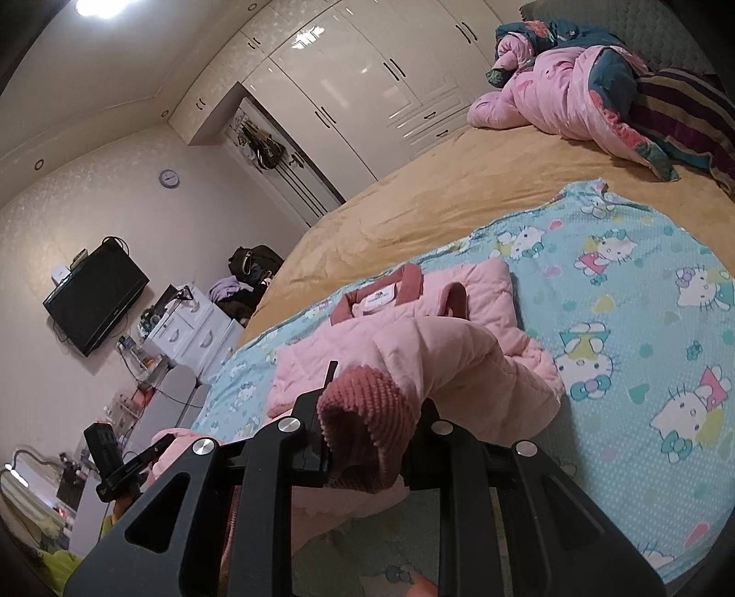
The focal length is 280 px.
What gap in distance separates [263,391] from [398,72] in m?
2.617

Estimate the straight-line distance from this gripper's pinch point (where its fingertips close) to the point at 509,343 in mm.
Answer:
259

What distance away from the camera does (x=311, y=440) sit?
0.075m

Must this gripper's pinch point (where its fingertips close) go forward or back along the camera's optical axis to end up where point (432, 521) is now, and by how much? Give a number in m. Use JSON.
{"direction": "forward", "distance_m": 0.108}

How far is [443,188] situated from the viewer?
3.093 feet

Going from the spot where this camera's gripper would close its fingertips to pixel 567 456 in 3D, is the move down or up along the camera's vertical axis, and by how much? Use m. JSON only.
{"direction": "down", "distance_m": 0.120}

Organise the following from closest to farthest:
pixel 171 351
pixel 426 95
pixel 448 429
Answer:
pixel 448 429
pixel 171 351
pixel 426 95

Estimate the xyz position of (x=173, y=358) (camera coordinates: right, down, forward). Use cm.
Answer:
(-118.2, 34.9, 142.8)

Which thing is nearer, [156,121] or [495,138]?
[495,138]

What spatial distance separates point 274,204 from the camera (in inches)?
136.21

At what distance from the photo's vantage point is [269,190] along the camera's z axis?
3.348 m

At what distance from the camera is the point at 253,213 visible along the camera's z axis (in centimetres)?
305.7

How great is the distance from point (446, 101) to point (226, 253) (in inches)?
100.24

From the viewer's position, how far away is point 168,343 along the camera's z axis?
1437 millimetres

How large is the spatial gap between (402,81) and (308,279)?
6.915 feet

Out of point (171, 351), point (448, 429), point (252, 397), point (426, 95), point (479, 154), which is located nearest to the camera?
point (448, 429)

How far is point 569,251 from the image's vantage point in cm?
37.6

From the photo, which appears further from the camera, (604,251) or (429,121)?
(429,121)

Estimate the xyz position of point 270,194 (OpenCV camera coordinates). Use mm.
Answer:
(-1245, -1427, 3393)

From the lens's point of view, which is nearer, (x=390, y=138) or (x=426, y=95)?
(x=426, y=95)

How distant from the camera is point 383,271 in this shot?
2.432 feet

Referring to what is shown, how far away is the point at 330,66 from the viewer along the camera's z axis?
74.02 inches

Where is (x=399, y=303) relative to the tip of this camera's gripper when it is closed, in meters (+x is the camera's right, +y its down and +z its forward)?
(0.066, -0.035, 0.414)

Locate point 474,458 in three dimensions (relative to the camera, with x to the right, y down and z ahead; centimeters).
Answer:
(3.0, 4.2, 6.3)

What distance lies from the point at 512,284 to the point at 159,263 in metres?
2.419

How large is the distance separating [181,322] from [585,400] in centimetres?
197.4

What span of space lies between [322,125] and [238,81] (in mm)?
1084
